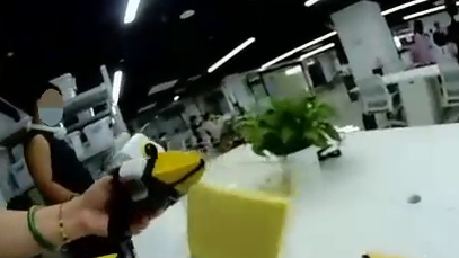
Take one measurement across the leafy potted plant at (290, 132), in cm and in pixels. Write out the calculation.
Real size ~ 25.3 cm
Endpoints: (272, 155), (316, 100)
Apparent size = sqrt((316 - 272)**2 + (155 - 100)**2) = 70 px
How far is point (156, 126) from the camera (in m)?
5.413
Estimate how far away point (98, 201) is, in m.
0.265
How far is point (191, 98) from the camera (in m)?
5.439
